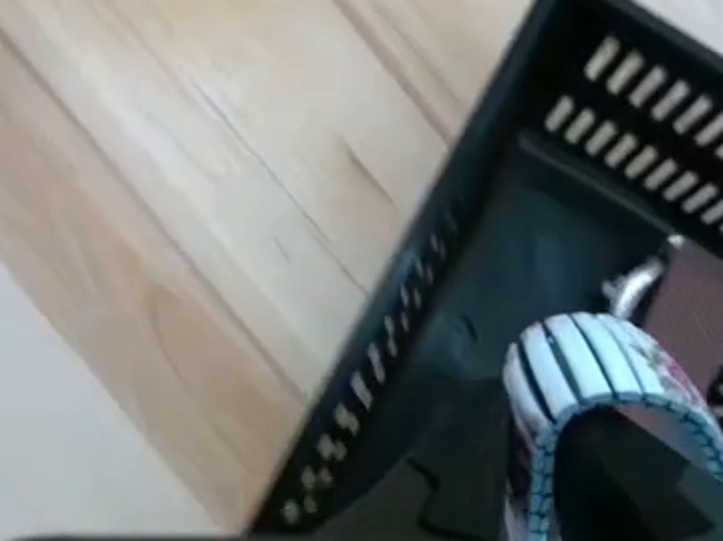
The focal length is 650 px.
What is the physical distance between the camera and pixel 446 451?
0.248 feet

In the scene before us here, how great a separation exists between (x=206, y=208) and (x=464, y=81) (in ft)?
0.27

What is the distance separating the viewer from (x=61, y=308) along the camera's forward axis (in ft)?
0.57

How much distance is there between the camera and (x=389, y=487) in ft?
0.22

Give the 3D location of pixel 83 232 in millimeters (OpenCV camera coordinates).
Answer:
(-69, -9, 180)

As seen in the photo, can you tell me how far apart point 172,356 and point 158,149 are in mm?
56

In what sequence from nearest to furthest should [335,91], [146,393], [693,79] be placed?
[693,79], [146,393], [335,91]

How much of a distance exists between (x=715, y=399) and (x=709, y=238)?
4.9cm

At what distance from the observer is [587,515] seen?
3.04 inches

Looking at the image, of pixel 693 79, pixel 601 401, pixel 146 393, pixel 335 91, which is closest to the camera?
pixel 601 401

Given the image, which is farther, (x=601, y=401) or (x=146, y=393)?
(x=146, y=393)

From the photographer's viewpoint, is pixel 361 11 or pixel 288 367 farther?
pixel 361 11

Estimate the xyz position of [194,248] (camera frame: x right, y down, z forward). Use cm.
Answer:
(-4.3, -0.6, 18.1)

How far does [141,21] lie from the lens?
0.20m

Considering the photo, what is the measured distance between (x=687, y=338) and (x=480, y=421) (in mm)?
108

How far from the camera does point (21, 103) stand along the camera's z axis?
0.19m

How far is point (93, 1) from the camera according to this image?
19.5 cm

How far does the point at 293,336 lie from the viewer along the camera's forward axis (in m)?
0.18

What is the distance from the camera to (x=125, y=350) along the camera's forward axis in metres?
0.17

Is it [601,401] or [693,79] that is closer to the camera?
[601,401]

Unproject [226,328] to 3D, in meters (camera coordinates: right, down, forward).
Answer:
(-0.034, 0.015, 0.176)

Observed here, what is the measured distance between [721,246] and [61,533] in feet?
0.64

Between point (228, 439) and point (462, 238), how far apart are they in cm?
8.1
